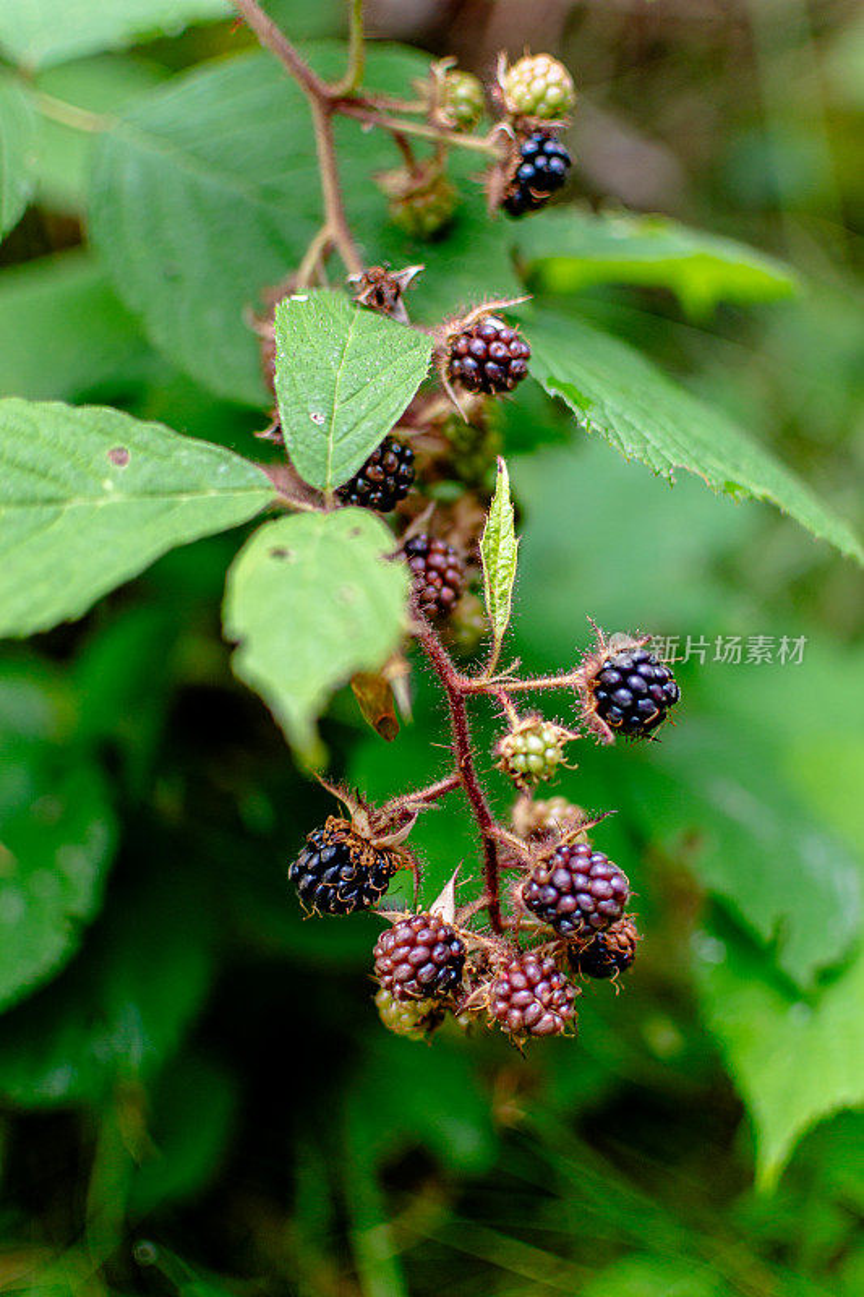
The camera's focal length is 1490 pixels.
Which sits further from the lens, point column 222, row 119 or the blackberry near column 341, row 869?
point column 222, row 119

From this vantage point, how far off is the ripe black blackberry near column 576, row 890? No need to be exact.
208 millimetres

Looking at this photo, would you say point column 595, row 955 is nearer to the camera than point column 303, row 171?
yes

